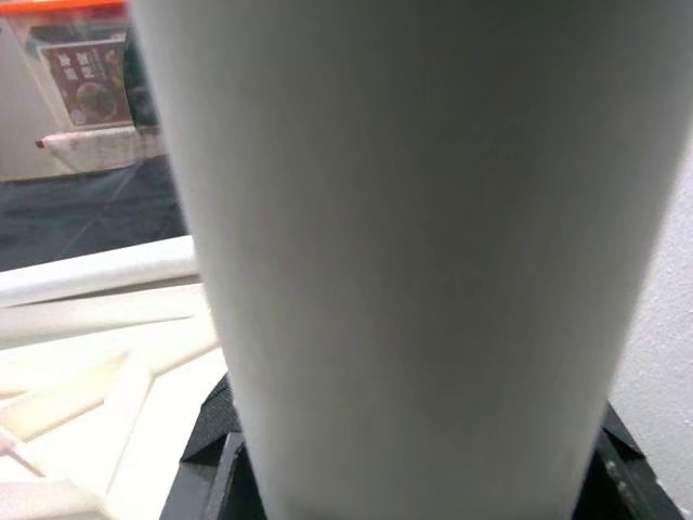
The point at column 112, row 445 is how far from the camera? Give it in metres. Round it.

0.26 metres.

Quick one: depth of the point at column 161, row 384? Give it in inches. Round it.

Close to 12 inches.

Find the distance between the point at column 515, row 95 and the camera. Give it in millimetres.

It's about 38 millimetres away.

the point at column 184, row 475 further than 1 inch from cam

Yes

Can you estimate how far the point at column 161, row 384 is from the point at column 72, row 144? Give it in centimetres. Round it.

Approximately 97 centimetres.

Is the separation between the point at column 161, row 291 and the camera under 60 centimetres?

Yes

